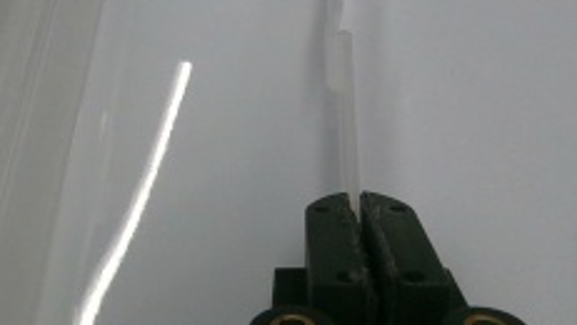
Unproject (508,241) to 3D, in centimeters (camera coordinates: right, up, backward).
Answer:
(5.0, -1.8, -12.0)

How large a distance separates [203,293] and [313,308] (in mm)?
50

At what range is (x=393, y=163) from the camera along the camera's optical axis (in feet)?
0.43

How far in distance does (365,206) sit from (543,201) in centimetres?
5.3

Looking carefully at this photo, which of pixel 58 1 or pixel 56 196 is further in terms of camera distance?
pixel 58 1

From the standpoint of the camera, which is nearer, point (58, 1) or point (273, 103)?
point (273, 103)

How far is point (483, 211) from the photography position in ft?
0.41

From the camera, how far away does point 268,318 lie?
71mm

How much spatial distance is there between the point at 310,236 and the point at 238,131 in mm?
58

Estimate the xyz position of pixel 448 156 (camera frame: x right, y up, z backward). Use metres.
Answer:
(0.039, 0.001, -0.132)

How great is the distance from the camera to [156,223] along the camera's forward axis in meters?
0.13

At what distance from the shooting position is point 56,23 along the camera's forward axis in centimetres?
16.4

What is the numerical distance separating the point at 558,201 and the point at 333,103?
0.196ft

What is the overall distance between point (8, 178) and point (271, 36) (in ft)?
0.26

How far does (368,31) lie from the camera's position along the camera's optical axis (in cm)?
15.3

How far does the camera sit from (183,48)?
155 millimetres

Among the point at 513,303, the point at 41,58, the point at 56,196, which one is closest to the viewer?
the point at 513,303

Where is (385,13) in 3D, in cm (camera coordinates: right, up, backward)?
(2.8, 4.2, -15.6)

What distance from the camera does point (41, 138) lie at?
0.14 meters

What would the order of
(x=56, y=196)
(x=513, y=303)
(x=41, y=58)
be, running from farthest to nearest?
(x=41, y=58) > (x=56, y=196) > (x=513, y=303)

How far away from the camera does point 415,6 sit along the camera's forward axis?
0.514 feet
